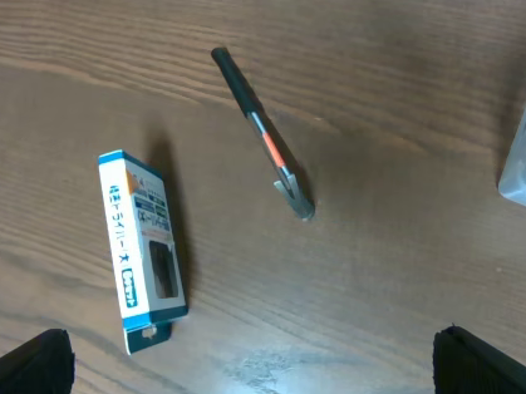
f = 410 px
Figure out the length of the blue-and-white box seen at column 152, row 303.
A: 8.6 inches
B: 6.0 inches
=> B
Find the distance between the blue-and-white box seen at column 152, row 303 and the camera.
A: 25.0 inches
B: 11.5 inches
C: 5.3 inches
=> B
